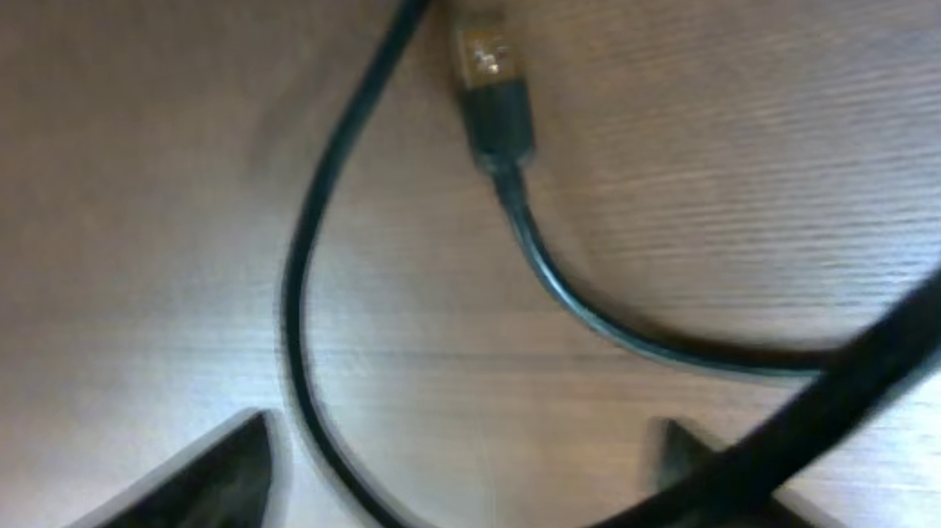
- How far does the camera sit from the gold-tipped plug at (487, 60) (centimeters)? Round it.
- approx. 13 cm
